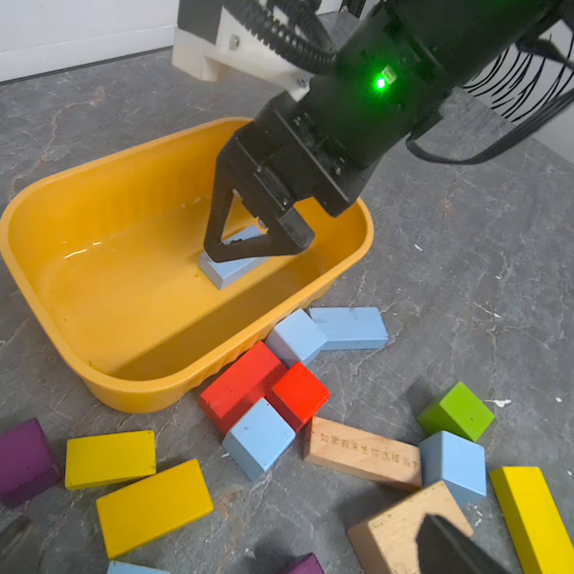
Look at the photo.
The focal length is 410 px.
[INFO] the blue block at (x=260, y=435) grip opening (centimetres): 4
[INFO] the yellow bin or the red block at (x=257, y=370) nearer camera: red block
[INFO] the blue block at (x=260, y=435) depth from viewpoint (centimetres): 24
